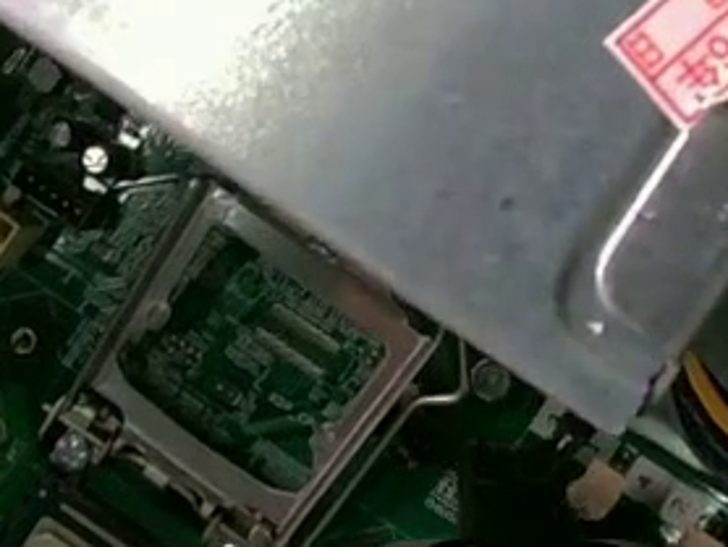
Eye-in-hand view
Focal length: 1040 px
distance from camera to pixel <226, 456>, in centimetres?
20.5 centimetres
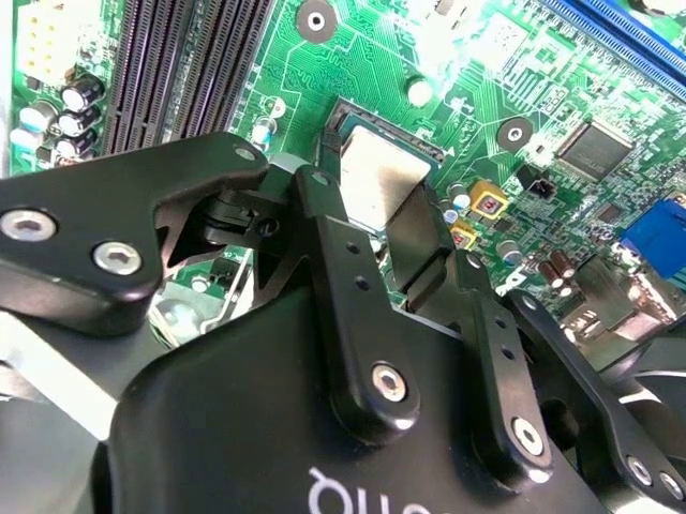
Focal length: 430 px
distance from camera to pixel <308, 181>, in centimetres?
11.1 centimetres
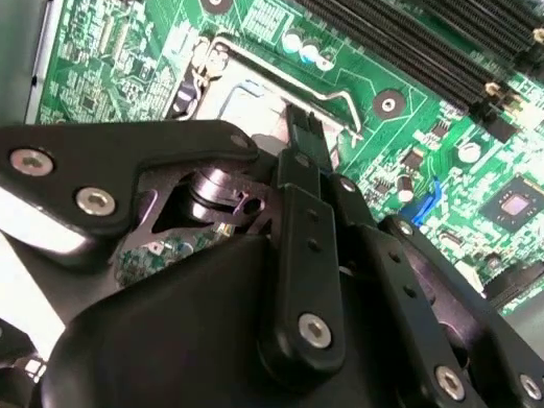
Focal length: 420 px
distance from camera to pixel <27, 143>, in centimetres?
7.6 centimetres
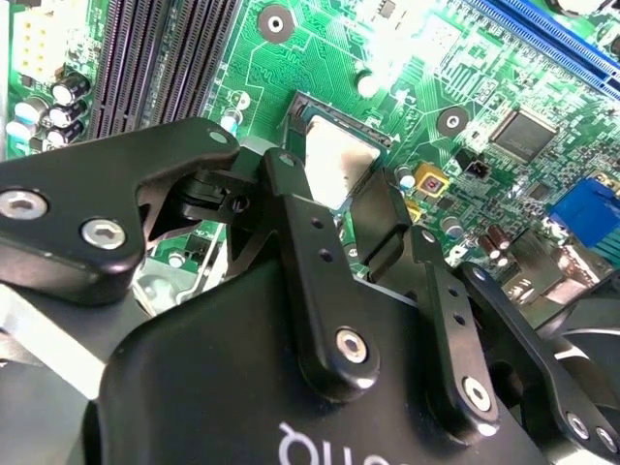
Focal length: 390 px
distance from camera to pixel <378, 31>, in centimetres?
13.1 centimetres
